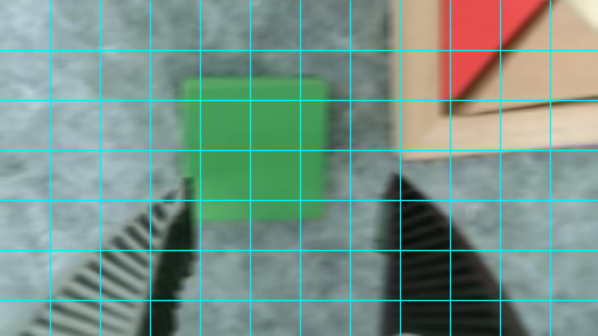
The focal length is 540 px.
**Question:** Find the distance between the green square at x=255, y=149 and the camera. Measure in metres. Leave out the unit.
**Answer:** 0.132

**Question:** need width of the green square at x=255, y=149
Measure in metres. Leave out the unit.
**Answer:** 0.036

